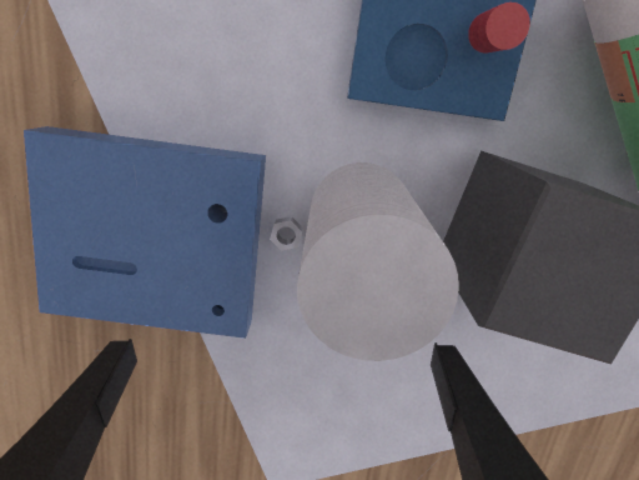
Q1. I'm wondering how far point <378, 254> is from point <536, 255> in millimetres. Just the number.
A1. 52

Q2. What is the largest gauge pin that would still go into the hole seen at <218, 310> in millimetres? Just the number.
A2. 6

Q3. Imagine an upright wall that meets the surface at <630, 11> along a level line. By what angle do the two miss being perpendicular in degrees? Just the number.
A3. 62

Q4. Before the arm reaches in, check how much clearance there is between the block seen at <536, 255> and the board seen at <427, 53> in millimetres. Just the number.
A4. 13

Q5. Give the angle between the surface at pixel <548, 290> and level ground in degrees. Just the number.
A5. 0

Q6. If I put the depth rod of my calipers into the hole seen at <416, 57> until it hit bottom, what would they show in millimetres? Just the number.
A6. 3

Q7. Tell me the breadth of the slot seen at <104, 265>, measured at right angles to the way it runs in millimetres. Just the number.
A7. 6

